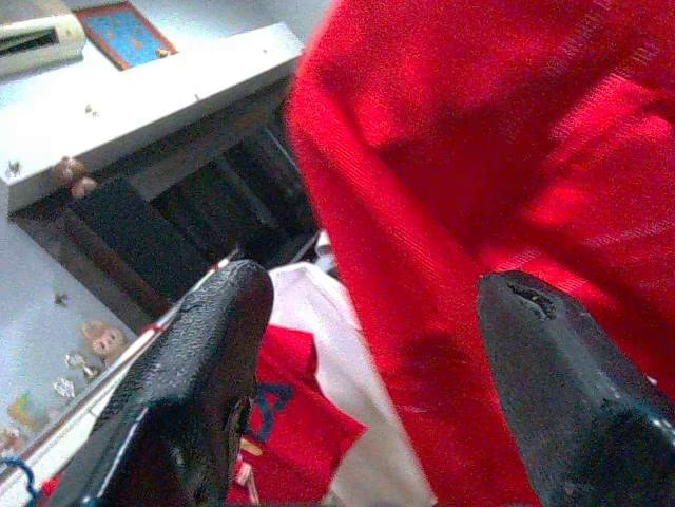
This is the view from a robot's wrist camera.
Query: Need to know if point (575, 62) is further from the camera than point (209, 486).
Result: Yes.
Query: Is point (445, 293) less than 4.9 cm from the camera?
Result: No.
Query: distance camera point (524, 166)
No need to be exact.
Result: Around 12 cm.
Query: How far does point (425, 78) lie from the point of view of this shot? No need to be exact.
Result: Around 11 cm.
